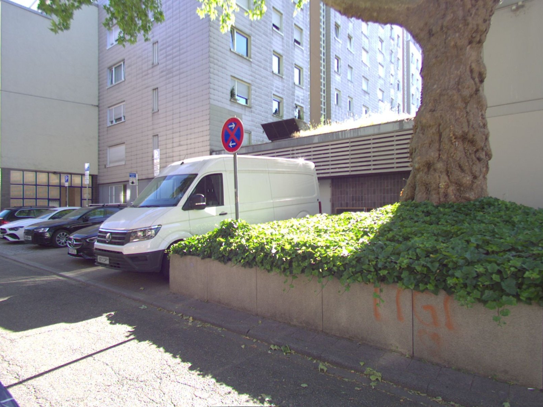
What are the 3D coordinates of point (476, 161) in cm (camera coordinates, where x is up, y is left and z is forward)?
(75, -377, 652)

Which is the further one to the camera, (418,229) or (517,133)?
(517,133)

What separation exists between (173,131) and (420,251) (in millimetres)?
17353

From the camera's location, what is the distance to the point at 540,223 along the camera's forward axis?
16.2 ft

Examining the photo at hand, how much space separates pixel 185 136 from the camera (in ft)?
59.6

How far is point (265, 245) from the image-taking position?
468cm

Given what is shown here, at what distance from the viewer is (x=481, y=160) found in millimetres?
6555

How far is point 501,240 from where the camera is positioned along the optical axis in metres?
3.94

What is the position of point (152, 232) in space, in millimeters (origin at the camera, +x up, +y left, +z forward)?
(-512, 2167, 6049)

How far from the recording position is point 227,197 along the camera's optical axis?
7.47 meters

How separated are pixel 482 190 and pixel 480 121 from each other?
1.24 m

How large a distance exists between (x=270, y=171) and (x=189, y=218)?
2.96 m

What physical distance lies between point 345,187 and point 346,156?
57.0 inches

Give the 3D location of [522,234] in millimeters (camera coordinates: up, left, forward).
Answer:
(-347, -2930, 4179)

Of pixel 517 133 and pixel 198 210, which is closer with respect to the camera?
pixel 198 210

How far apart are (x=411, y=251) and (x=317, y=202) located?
683cm

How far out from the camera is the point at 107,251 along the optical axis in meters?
6.37

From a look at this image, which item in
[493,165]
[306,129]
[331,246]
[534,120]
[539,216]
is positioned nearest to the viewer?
[331,246]

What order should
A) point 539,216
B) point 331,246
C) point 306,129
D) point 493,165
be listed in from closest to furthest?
point 331,246 < point 539,216 < point 493,165 < point 306,129

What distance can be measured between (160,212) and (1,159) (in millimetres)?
19660

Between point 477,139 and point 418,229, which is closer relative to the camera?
point 418,229

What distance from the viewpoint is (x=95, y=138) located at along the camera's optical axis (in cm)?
2409

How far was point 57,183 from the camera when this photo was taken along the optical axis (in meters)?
22.2
